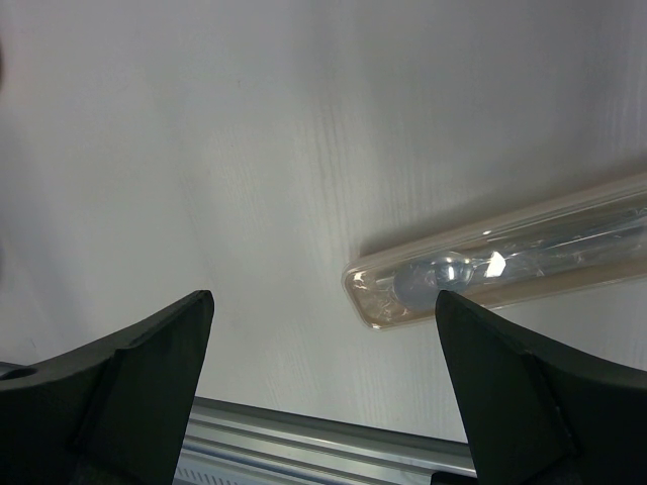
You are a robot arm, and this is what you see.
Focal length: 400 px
the long translucent plastic case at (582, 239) left-right offset relative to the gripper: 13.6 cm right
the long translucent plastic case axial distance ahead of gripper: 5.4 cm
